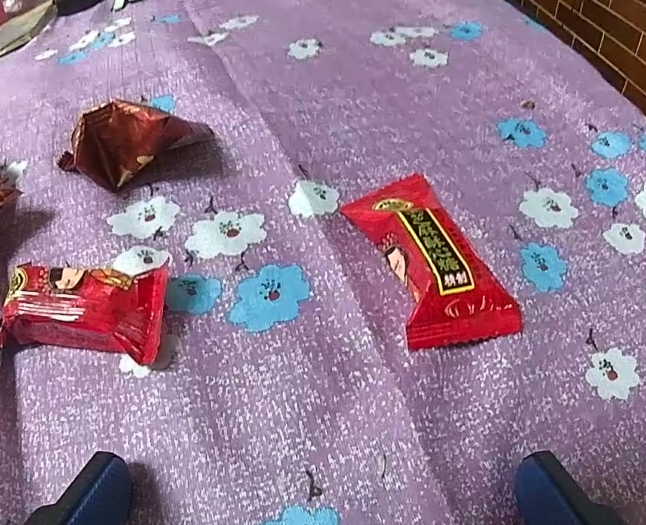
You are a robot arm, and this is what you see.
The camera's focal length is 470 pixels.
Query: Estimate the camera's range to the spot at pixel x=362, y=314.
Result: about 135 mm
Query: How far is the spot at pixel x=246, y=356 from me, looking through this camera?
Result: about 127 mm
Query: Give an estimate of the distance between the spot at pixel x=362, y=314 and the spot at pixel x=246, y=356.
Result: about 36 mm
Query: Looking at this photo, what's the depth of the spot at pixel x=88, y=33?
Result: about 320 mm
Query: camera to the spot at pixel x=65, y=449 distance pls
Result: about 108 mm
